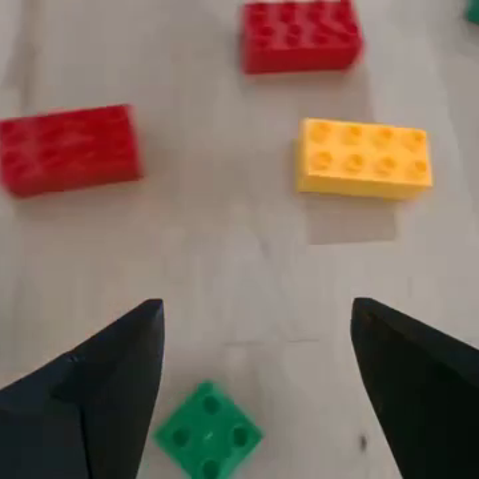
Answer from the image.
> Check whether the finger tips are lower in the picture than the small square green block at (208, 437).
No.
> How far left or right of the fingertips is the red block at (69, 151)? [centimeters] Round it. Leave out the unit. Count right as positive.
-8
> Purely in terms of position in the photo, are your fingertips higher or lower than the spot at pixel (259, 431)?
Higher.
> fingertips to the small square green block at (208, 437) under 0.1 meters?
Yes.
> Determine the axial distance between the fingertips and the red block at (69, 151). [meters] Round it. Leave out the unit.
0.10
